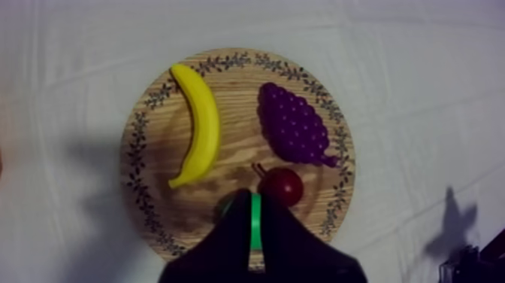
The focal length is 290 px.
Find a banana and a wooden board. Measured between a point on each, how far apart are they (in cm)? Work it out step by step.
Banana: at (201, 158), depth ≈ 35.8 cm
Wooden board: at (172, 213), depth ≈ 36.6 cm
Offset in the image plane ≈ 8.4 cm
Depth offset = 36.6 − 35.8 = 0.8 cm
Total distance = √(offset in the image plane² + depth offset²) = √(8.4² + 0.8²) = 8.4 cm
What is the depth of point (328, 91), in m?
0.418
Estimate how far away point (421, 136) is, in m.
0.463
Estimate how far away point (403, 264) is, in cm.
41.8
